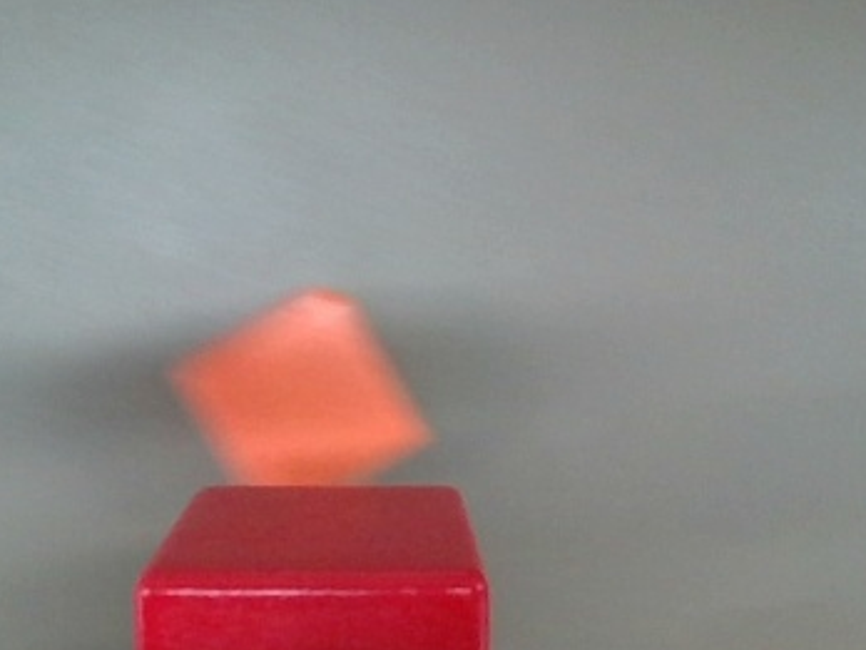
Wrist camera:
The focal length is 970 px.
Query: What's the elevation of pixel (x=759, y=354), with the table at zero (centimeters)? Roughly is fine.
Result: Its height is 0 centimetres.
